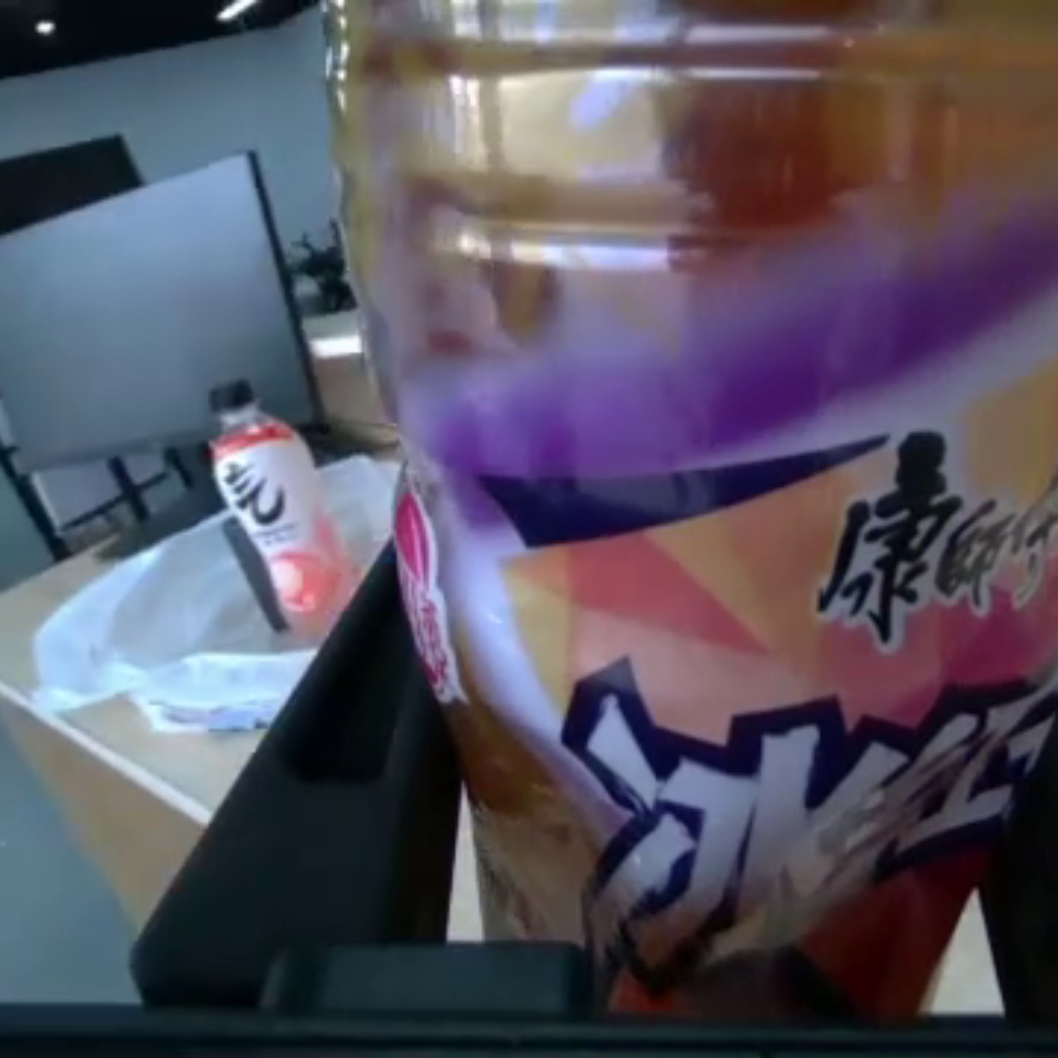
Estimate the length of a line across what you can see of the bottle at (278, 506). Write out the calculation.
True span ~ 6.0 cm
Opposite edges: (243, 524), (319, 486)
Span in the image = sqrt((319 - 243)**2 + (524 - 486)**2) = 85 px
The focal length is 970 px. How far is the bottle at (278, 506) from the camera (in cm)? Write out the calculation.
Depth = focal length * true span / span in the image = 970 * 6.0 / 85 = 68.5 cm
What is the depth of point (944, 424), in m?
0.062
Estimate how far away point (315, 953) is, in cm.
6.4
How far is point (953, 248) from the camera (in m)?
0.056
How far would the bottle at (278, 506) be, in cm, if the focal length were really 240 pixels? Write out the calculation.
Depth = focal length * true span / span in the image = 240 * 6.0 / 85 = 16.9 cm
